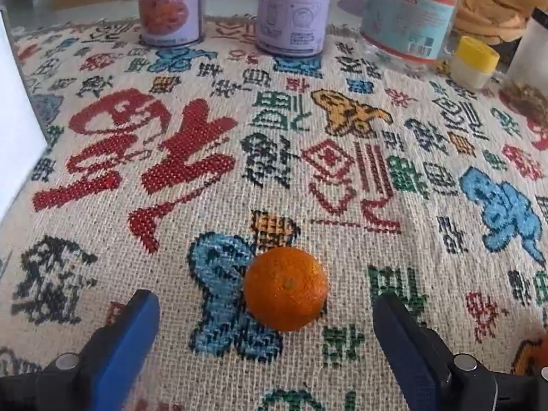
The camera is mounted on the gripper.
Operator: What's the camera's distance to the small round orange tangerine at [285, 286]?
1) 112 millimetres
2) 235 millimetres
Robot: 1
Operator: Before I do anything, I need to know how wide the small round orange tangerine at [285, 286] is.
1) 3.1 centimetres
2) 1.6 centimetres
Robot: 1
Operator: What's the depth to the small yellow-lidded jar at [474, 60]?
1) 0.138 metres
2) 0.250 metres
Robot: 2
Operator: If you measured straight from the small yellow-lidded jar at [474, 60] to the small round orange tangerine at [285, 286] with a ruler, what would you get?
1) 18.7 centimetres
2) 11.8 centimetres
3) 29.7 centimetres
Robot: 3
